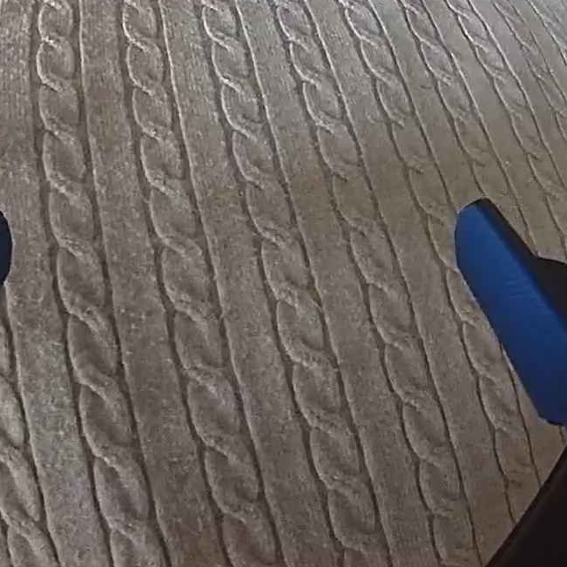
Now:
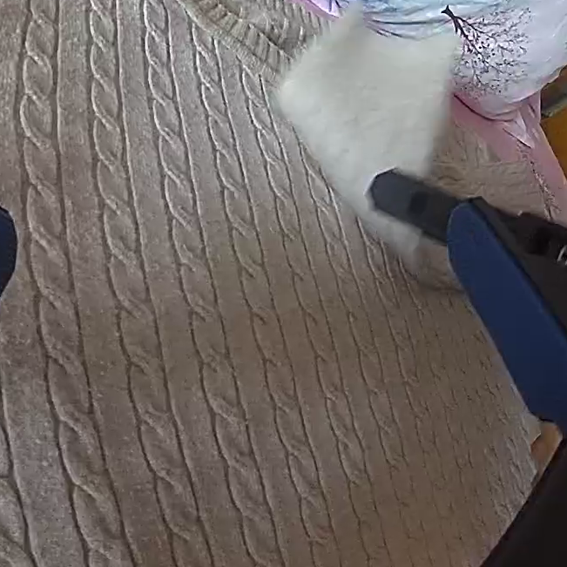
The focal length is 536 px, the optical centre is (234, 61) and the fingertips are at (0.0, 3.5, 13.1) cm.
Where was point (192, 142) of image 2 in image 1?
[255, 40]
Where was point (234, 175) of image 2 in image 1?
[315, 65]
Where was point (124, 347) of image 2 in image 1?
[165, 292]
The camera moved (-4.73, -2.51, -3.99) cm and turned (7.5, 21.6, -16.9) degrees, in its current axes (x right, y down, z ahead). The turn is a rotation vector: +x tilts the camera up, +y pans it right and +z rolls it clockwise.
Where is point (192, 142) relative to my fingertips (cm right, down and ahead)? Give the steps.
Match in image 1: (255, 40)
Lens distortion: small
With the camera's turn undone = (255, 40) rotated by (-7.5, -21.6, 16.9) degrees = (43, 87)
Shift in x = 43 − 192 = -149 px
Pixels from centre = 43 − 234 = -191 px
Depth = (focal length × move right − pixels from centre × move ahead) / shift = (536 × (-4.73) − (-191) × (-3.99)) / (-149) = (-2535.28 − 762.09) / (-149) = -3297.37 / (-149) = 22.1 cm
Right of the camera = (x − centre x) × depth / focal length = (192 − 234) × 22.1 / 536 = -1.7 cm
Down from the camera = (y − centre y) × depth / focal length = (142 − 61) × 22.1 / 536 = 3.3 cm
Offset = (right, down, depth) − fingertips = (-1.7, 3.3, 22.1) − (0.0, 3.5, 13.1) = (-1.7, -0.2, 9.0) cm
Would closing now pinch that exact spot? no
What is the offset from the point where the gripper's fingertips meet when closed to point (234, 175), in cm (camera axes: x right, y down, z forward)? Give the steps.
Match in image 1: (315, 65)
Lens distortion: small
With the camera's turn undone = (315, 65) rotated by (-7.5, -21.6, 16.9) degrees = (97, 130)
Shift in x = 97 − 234 = -137 px
Pixels from centre = 97 − 234 = -137 px
Depth = (focal length × move right − pixels from centre × move ahead) / shift = (536 × (-4.73) − (-137) × (-3.99)) / (-137) = (-2535.28 − 546.63) / (-137) = -3081.91 / (-137) = 22.5 cm
Right of the camera = (x − centre x) × depth / focal length = (234 − 234) × 22.5 / 536 = 0.0 cm
Down from the camera = (y − centre y) × depth / focal length = (175 − 61) × 22.5 / 536 = 4.8 cm
Offset = (right, down, depth) − fingertips = (0.0, 4.8, 22.5) − (0.0, 3.5, 13.1) = (0.0, 1.3, 9.4) cm
Would closing now pinch that exact spot? no
